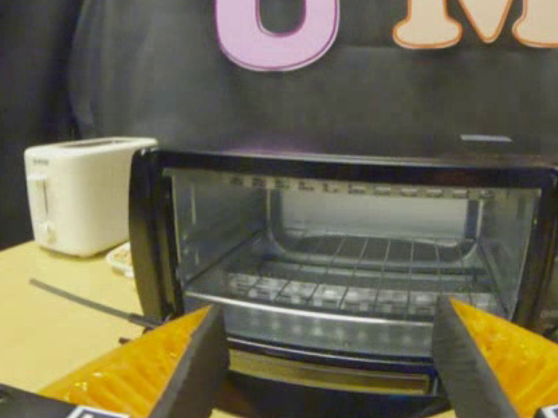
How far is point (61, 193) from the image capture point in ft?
1.798

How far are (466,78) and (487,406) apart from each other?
0.682 m

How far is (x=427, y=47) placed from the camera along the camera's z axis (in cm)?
65.1

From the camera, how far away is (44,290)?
46.4 centimetres

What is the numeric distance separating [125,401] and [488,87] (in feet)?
2.357

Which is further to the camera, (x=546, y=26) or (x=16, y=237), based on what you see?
(x=16, y=237)

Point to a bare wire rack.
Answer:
[352,283]

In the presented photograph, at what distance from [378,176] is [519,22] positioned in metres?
0.563

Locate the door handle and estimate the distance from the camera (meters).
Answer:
(334, 373), 0.303 meters

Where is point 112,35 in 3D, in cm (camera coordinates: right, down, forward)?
(-38.8, -42.4, 86.2)

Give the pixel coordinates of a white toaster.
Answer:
[82, 193]

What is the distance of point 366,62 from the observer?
27.53 inches

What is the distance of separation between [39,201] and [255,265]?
0.345 metres

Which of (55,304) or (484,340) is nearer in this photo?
(484,340)

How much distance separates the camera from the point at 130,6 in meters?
0.839

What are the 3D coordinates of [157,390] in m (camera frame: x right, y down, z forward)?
(-0.032, 0.054, 0.100)

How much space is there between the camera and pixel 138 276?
1.045ft

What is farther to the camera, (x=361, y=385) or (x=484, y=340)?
(x=361, y=385)

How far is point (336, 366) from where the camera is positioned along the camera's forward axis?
30.4 centimetres

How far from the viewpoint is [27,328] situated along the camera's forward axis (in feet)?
1.234
